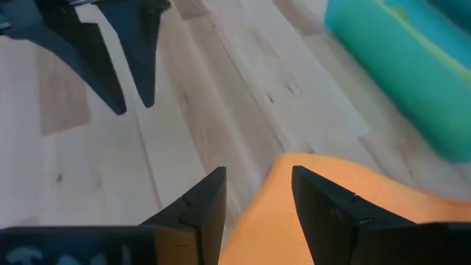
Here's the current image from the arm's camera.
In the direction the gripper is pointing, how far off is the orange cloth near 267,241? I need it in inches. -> 2.1
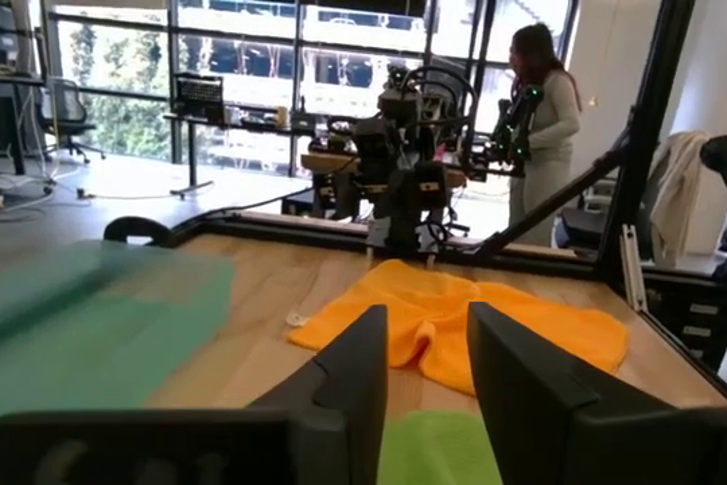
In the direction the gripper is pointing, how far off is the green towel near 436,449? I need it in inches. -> 6.2
